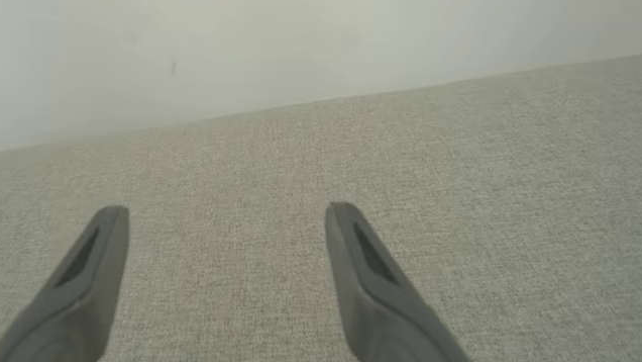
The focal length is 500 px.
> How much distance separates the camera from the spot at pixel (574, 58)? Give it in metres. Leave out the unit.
0.527
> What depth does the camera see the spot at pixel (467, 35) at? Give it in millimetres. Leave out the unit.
510
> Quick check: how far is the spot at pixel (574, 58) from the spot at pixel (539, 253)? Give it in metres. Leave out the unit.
0.386
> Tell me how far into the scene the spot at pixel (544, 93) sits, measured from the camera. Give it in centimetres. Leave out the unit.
34.8
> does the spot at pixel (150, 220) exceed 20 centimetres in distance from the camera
Yes.
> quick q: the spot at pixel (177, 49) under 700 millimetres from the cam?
Yes.
